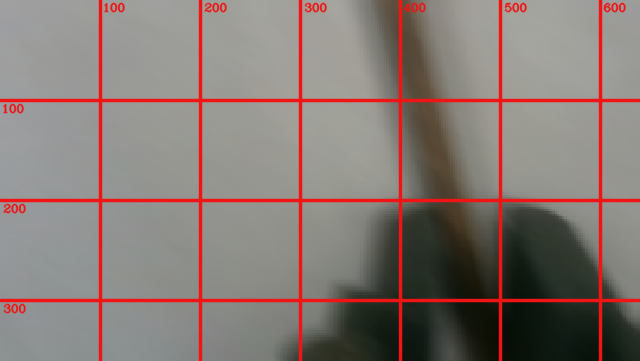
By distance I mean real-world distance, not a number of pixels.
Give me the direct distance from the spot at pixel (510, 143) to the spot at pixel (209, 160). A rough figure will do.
6 centimetres

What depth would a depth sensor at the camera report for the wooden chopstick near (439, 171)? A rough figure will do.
11 centimetres

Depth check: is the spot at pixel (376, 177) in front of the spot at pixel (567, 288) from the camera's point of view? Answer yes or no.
no

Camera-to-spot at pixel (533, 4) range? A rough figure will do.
11 centimetres

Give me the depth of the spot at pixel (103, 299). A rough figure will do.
12 centimetres

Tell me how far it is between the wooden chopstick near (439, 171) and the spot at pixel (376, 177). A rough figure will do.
1 centimetre

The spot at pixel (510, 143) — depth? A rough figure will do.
11 centimetres

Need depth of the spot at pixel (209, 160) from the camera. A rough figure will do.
12 centimetres

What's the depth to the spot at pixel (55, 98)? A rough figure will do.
12 centimetres

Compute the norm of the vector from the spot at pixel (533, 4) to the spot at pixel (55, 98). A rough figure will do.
9 centimetres

